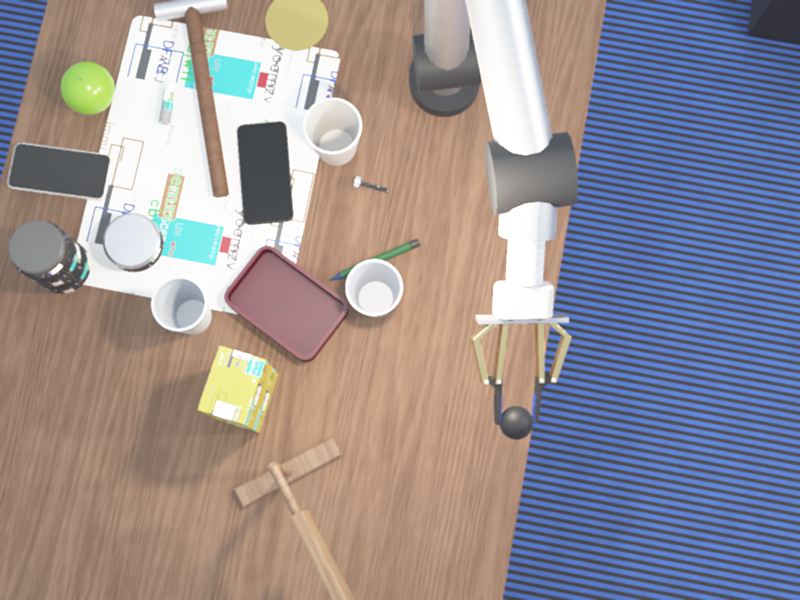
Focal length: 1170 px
1. Length of the straight line joining the ball located at (516,422) and the coaster located at (296,23)?
A. 2.6 feet
B. 4.2 feet
A.
2. Which lies at a shorter distance from the camera: the battery or the ball?
A. the battery
B. the ball
B.
3. In this image, is the ball narrower than 0.18 feet?
A. No
B. Yes
B.
4. Measure how far the battery located at (167,103) and the cup located at (333,130) are from each other.
A. 0.8 feet
B. 1.5 feet
C. 2.6 feet
A.
